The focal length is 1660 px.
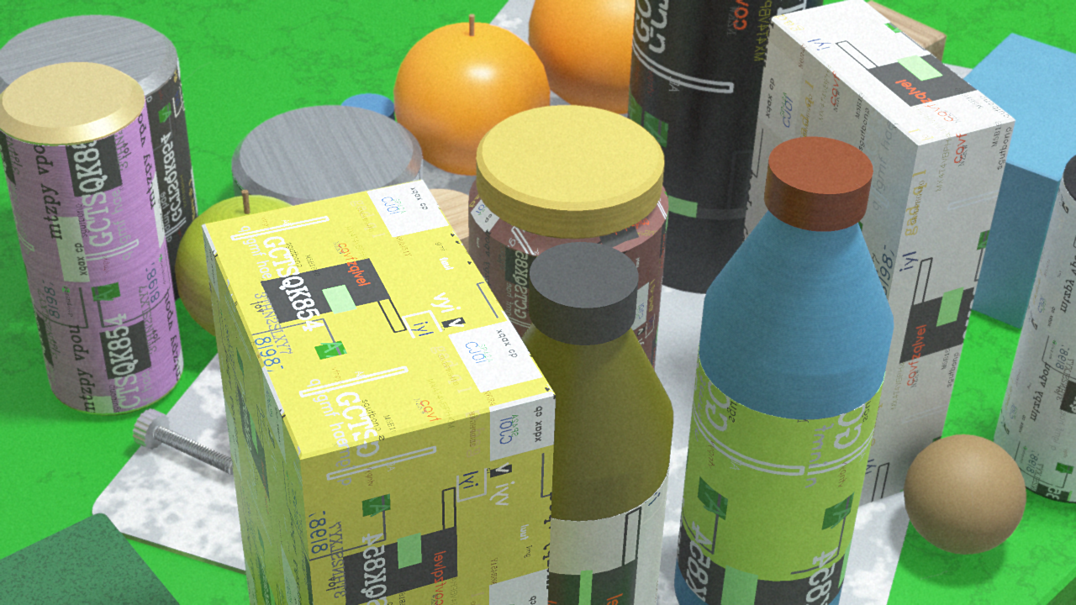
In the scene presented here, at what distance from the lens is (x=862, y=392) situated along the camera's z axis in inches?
19.75

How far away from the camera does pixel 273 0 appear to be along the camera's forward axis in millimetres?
929

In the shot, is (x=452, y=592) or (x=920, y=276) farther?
(x=920, y=276)

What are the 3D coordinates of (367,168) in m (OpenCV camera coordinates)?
(-0.075, -0.059, 0.731)

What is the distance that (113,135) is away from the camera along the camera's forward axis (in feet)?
1.905

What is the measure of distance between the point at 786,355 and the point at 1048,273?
0.478ft

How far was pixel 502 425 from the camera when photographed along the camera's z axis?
1.329ft

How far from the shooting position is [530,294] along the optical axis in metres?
0.457

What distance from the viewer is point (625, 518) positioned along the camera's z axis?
1.575 ft

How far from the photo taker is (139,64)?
2.151 ft

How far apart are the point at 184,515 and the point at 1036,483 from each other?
31.8 cm

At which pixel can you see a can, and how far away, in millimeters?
[92, 235], 599 millimeters

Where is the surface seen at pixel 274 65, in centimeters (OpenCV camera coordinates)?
(-13.8, -12.4, 87.3)

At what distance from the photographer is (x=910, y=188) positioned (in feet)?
1.739

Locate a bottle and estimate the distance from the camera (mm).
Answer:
[600, 428], 463 mm

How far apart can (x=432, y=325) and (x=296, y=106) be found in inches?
17.34

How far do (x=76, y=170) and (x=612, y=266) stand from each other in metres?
0.222

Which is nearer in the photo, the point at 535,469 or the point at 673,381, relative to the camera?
the point at 535,469
